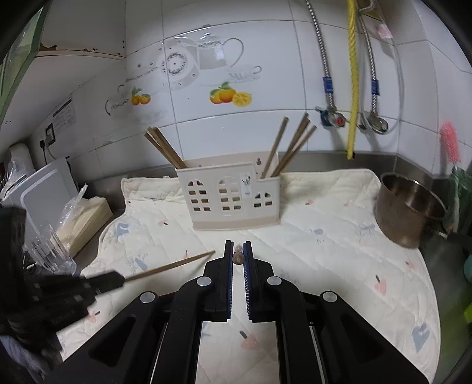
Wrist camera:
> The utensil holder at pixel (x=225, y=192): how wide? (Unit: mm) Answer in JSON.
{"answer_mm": 188}
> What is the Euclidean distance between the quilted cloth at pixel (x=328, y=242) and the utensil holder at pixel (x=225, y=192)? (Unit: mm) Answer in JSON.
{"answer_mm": 219}
